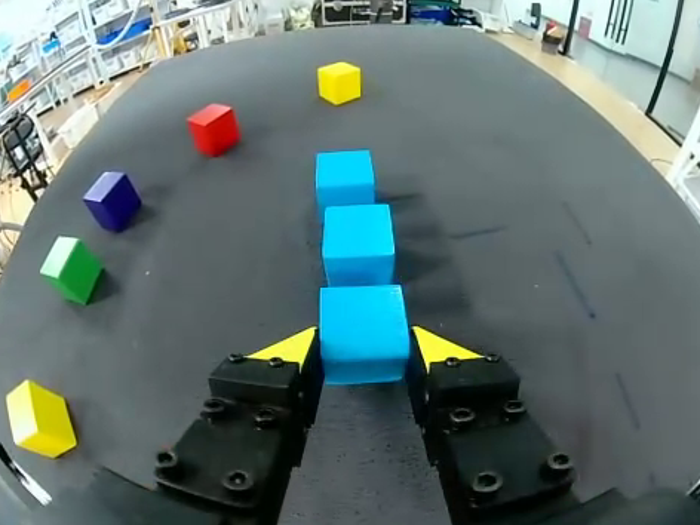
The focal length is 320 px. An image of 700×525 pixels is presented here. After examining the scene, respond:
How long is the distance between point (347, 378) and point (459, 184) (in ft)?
0.475

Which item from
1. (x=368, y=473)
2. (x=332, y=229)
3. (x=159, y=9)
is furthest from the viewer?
(x=159, y=9)

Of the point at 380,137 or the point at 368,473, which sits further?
the point at 380,137

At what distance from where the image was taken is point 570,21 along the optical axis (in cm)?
237.5

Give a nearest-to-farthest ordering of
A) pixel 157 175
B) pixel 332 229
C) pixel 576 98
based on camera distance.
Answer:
pixel 332 229 < pixel 157 175 < pixel 576 98

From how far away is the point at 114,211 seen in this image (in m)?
0.173

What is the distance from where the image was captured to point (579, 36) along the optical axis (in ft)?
7.901

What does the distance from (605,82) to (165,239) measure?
14.114 ft

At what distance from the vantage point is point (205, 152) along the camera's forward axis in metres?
0.226

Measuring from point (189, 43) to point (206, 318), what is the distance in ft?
13.326

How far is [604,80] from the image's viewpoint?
232.4 cm

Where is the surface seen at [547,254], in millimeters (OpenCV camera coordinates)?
(113, -1, 155)

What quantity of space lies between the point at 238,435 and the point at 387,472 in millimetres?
72

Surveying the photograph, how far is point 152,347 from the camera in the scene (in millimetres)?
134

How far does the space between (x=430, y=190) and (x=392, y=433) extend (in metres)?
0.143

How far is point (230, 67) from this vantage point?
36.0 centimetres

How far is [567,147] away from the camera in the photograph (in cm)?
21.7

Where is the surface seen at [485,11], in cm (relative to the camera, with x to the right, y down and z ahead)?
(190.8, -355.5, 308.9)

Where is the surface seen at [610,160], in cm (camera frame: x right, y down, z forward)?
(24.2, -8.6, 20.5)

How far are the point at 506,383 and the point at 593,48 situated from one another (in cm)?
449.0

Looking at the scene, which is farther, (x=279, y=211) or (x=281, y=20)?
(x=281, y=20)

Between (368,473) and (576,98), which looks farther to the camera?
(576,98)

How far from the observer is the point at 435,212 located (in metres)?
0.178
